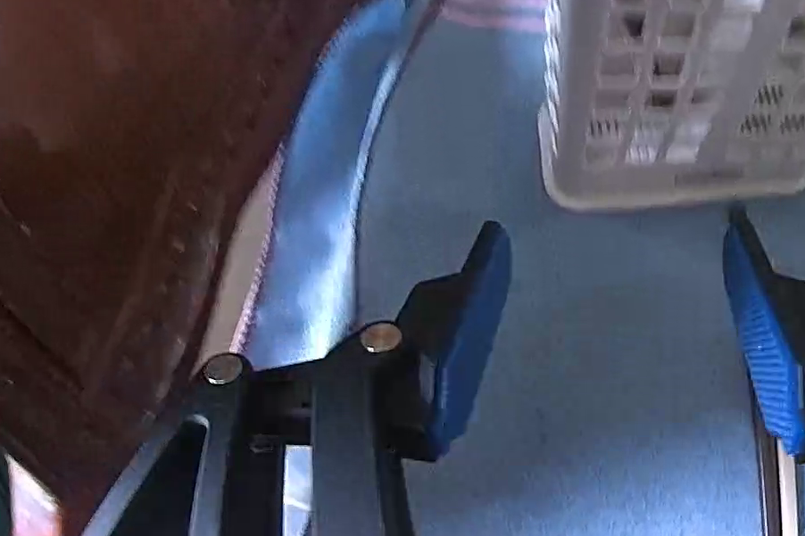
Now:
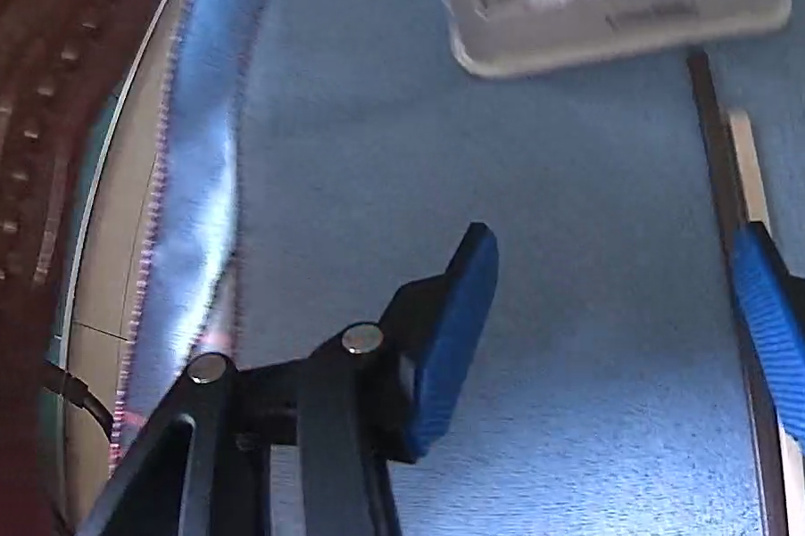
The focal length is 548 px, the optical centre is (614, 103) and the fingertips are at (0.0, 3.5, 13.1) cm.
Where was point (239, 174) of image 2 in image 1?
[355, 264]
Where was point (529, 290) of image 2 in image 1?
[597, 383]
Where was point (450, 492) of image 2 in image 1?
[529, 533]
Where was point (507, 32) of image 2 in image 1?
[598, 178]
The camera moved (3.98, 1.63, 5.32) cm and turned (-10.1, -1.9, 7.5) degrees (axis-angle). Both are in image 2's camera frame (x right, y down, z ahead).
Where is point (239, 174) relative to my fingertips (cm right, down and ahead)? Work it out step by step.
Same point in image 1: (355, 264)
Lens distortion: too large to triangulate
Depth by eye ≈ 16.0 cm
Right of the camera ≈ -13.3 cm
Down from the camera ≈ 2.5 cm
From the fingertips = (right, down, depth) - fingertips = (-13.3, 2.5, 16.0) - (0.0, 3.5, 13.1) = (-13.3, -1.0, 2.9) cm
Would closing now pinch that exact spot? no
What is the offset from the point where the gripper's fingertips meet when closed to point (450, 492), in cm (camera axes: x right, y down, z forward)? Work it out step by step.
Same point in image 1: (529, 533)
Lens distortion: too large to triangulate
Depth by eye ≈ 12.3 cm
Right of the camera ≈ -4.7 cm
Down from the camera ≈ 11.2 cm
From the fingertips = (right, down, depth) - fingertips = (-4.7, 11.2, 12.3) - (0.0, 3.5, 13.1) = (-4.7, 7.7, -0.8) cm
Would closing now pinch that exact spot? no
